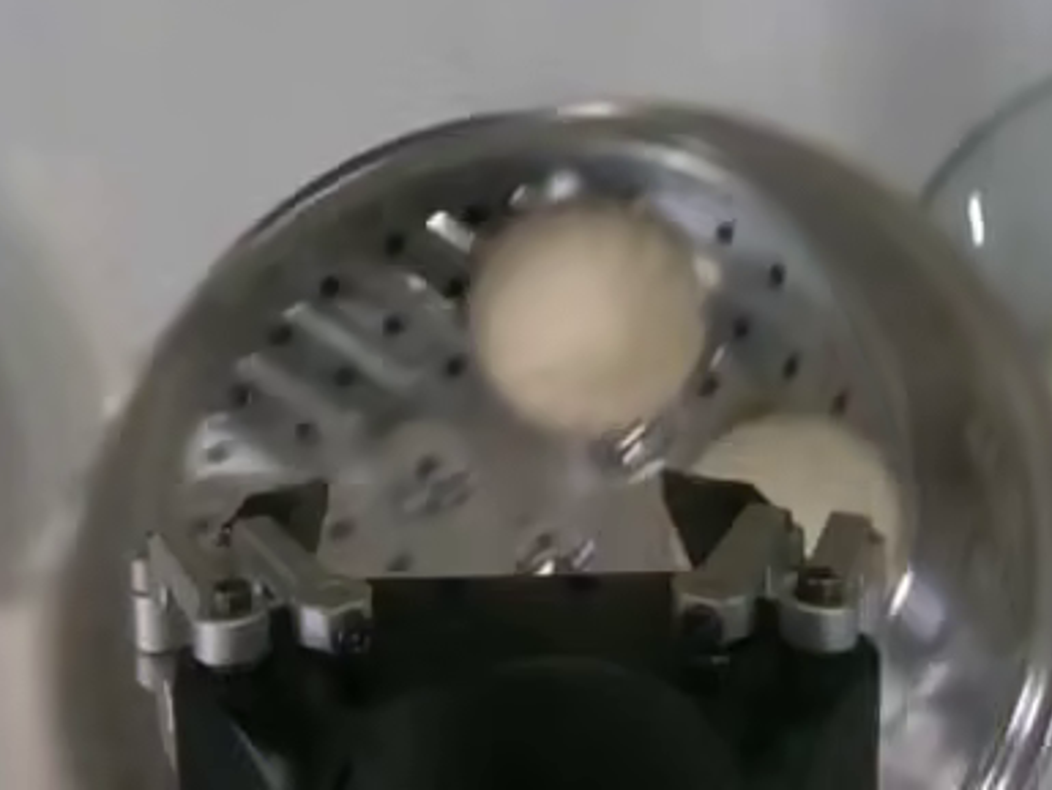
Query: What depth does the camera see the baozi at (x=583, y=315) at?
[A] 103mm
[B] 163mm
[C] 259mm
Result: [C]
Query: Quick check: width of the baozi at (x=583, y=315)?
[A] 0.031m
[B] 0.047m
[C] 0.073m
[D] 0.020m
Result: [C]
